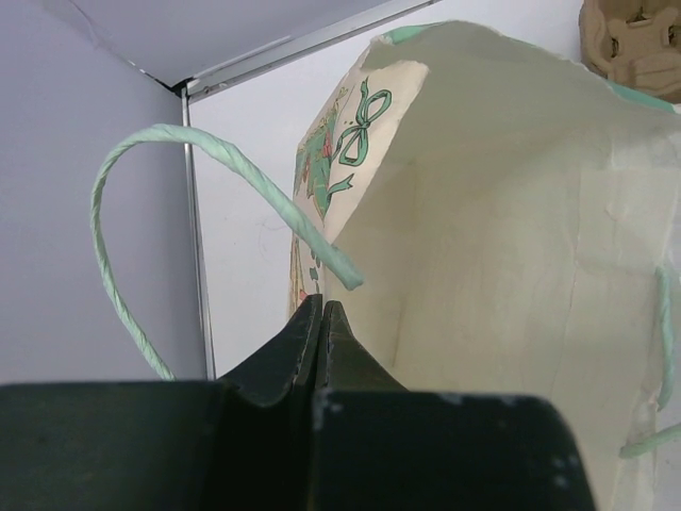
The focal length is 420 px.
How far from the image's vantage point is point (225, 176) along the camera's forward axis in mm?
590

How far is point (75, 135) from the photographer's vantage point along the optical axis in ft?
1.603

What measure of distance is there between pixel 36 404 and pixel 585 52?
0.467 m

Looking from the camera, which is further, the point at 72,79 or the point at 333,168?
the point at 72,79

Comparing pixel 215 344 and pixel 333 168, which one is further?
pixel 215 344

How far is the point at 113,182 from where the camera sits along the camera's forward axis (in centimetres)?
52.9

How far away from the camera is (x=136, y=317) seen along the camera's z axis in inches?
20.75

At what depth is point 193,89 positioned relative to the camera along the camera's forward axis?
646 millimetres

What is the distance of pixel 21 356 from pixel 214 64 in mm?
462

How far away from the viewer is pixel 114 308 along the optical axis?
498mm

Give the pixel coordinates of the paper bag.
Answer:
[500,234]

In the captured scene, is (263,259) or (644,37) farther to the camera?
(263,259)

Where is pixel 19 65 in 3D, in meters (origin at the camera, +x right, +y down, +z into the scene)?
(-0.340, -0.208, 0.442)

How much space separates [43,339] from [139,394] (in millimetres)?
478

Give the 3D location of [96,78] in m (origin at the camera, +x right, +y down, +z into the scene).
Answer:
(-0.311, -0.234, 0.532)

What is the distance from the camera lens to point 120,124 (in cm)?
55.7

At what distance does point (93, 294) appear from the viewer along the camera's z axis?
0.476 metres
